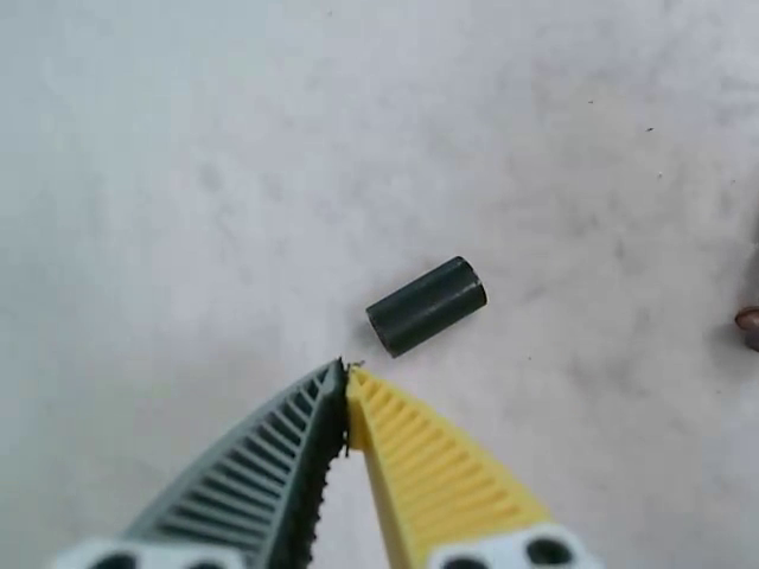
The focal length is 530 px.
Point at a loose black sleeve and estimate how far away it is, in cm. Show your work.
Position in the image: (427, 306)
Endpoints: (377, 335), (477, 276)
Size in the image = sqrt((477 - 377)^2 + (335 - 276)^2) = 116 px
Physical size: about 3.7 cm
Distance = focal length * physical size / size in the image = 530 * 3.7 / 116 = 16.9 cm
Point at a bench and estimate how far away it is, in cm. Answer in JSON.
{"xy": [179, 178], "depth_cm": 20.0}
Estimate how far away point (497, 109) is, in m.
0.204
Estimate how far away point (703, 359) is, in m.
0.172
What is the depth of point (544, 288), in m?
0.181
